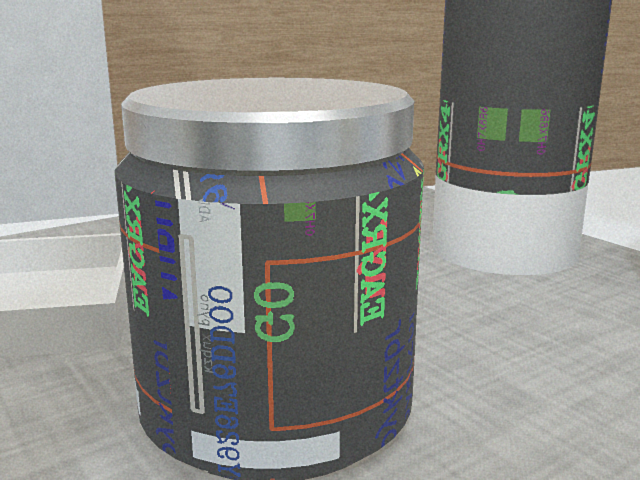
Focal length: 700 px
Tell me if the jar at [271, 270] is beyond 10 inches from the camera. No.
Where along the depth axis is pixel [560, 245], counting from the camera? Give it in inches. Roughly 13.2 inches.
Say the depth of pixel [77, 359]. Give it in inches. 10.1 inches, roughly.
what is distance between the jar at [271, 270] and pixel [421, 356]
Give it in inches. Straight line: 4.4 inches.
